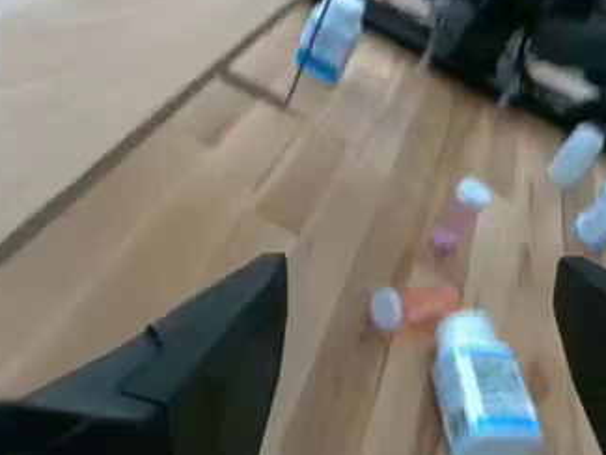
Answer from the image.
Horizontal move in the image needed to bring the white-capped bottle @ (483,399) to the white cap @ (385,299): left.
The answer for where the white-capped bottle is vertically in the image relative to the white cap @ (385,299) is down.
